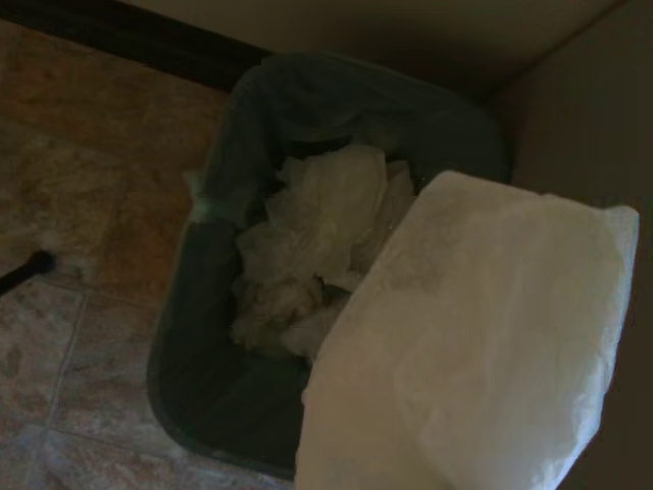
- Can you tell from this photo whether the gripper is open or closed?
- No, the gripper isn't visible
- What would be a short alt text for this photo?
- White tissue-like item above a lined trash bin
- How far does the camera sit from the tiled floor at [61, 204]?
- 96.8 cm
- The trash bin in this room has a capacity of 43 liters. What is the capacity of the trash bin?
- 43 liters
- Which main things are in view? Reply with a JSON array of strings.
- ["trash bin", "bin liner", "crumpled tissue-like trash", "white tissue-like item", "tiled floor", "wall"]
